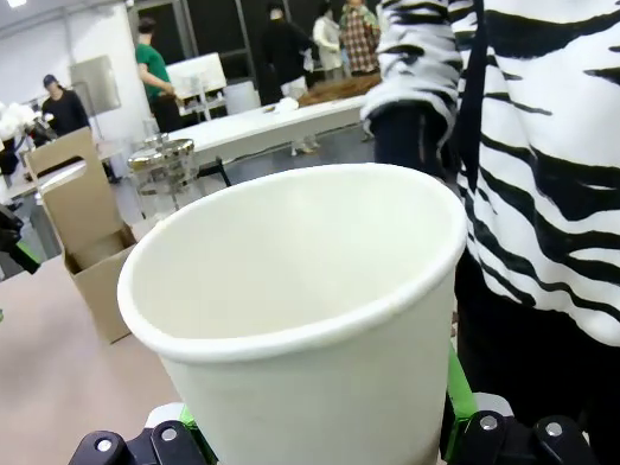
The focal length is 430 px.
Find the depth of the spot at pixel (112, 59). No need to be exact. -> Approx. 18 ft.
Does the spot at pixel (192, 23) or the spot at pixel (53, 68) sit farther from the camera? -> The spot at pixel (192, 23).
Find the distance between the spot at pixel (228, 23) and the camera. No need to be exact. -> Approx. 20 ft.
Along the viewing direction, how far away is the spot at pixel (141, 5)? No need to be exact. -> Approx. 17 ft.
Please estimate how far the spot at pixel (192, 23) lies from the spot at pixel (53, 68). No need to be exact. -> Approx. 7 ft.
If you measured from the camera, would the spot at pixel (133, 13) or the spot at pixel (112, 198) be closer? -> The spot at pixel (112, 198).
